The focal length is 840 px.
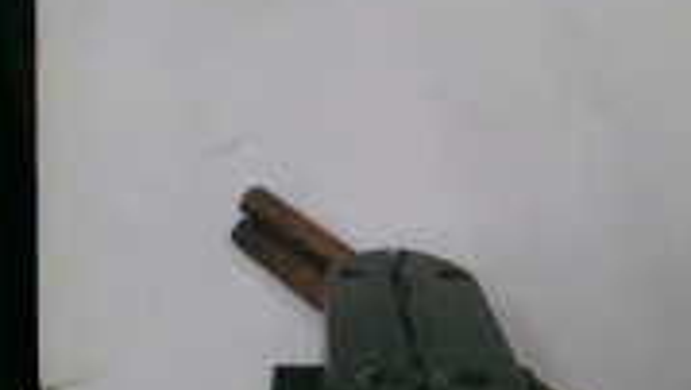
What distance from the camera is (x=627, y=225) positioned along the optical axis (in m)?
0.119

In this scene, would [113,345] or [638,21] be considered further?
[638,21]

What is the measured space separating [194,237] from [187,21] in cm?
4.3

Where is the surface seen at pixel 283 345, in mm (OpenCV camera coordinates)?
(-9, 21, 113)

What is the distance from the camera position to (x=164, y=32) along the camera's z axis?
0.144 metres

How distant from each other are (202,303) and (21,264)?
85mm

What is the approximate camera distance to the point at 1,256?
186 mm

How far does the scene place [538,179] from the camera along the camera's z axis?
0.124m

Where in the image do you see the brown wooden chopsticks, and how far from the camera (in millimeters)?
(287, 241), 120 millimeters

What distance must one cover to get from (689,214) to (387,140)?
1.73 inches

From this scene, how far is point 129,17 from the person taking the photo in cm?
14.7

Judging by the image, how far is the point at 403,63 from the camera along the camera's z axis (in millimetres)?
137

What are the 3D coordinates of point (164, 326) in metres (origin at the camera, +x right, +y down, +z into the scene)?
(-0.026, 0.019, 0.116)

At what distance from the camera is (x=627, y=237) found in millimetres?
118

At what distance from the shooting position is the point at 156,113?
0.135 m
